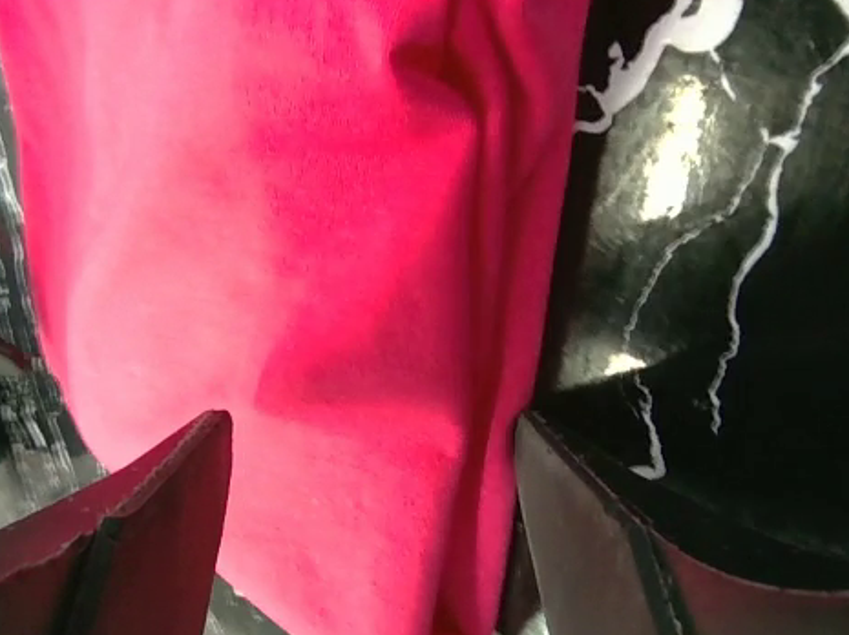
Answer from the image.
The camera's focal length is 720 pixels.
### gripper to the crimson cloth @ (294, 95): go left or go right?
left

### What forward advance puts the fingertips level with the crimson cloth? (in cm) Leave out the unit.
2.3

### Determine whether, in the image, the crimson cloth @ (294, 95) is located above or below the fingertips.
above

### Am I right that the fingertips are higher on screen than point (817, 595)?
yes

